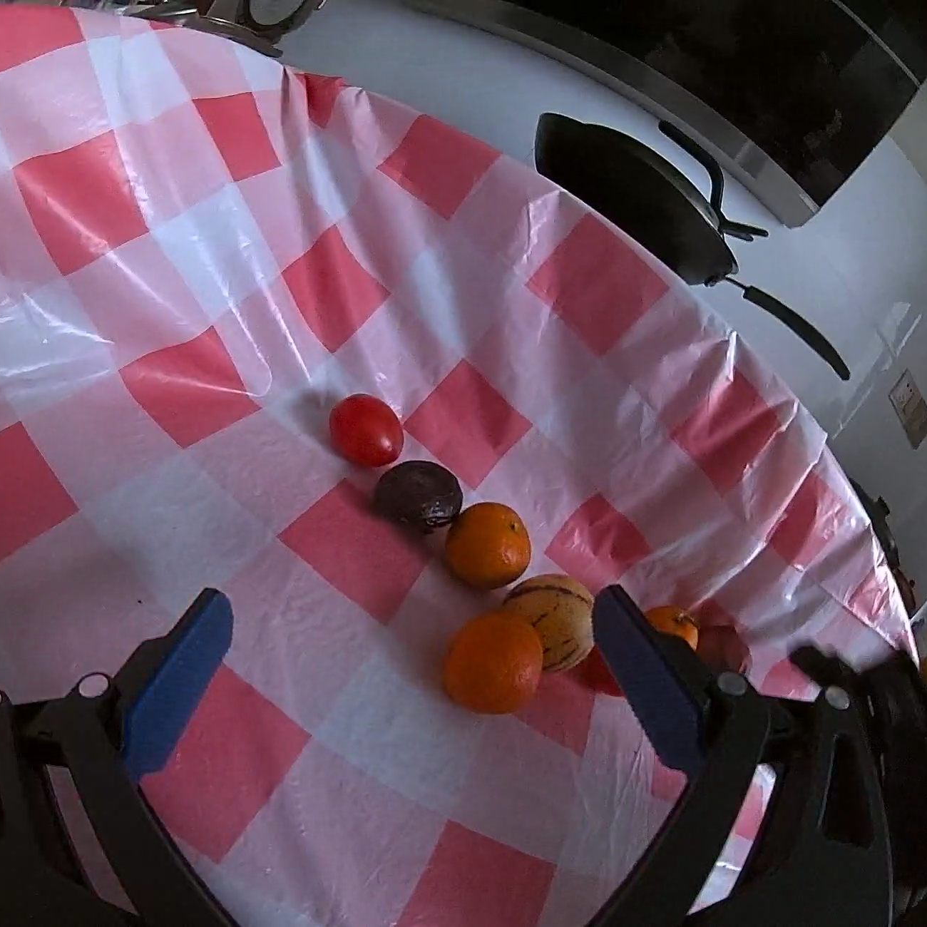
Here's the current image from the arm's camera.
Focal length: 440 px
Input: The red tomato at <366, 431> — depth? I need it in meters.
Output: 0.211
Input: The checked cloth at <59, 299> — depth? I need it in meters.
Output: 0.127
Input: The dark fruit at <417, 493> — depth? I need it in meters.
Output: 0.198
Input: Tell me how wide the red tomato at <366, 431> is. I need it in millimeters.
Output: 37
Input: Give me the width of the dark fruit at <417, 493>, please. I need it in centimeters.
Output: 4.0
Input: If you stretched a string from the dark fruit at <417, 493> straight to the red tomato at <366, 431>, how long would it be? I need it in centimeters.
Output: 4.0
